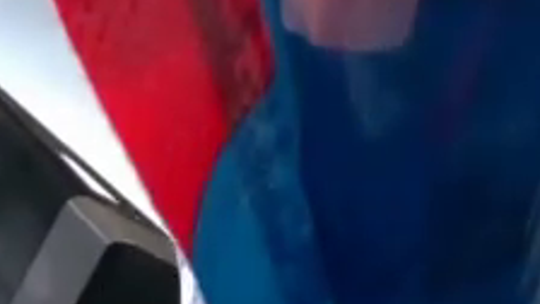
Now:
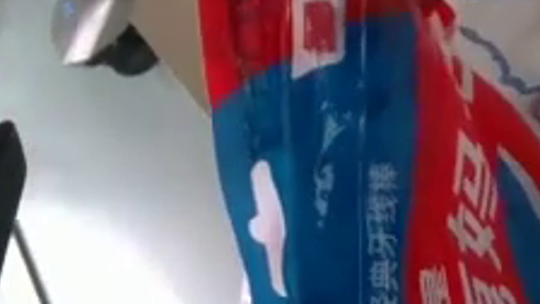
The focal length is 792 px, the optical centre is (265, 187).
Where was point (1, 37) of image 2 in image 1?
out of view
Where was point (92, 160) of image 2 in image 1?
[6, 47]
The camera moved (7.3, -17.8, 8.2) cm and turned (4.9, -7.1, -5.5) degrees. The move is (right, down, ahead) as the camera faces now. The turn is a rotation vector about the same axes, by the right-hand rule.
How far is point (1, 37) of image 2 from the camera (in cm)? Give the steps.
Same point in image 1: out of view, so can't triangulate
Estimated depth ≈ 287.5 cm
